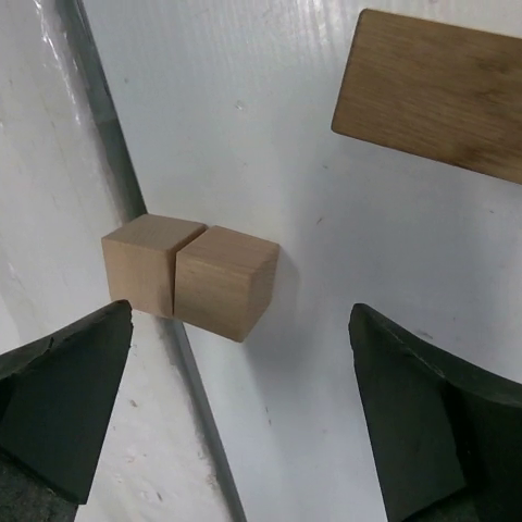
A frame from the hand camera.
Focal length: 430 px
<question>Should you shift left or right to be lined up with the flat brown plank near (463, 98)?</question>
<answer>right</answer>
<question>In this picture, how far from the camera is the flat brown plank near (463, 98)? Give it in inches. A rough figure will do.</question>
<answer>4 inches</answer>
